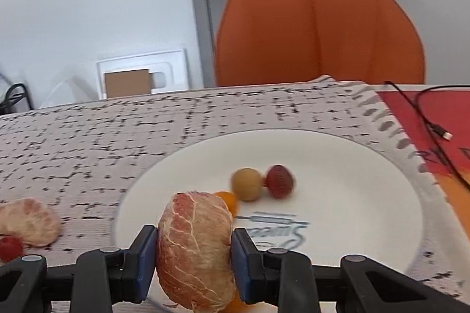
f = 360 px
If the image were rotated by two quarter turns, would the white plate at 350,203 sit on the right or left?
Left
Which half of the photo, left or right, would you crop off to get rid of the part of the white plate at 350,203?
Right
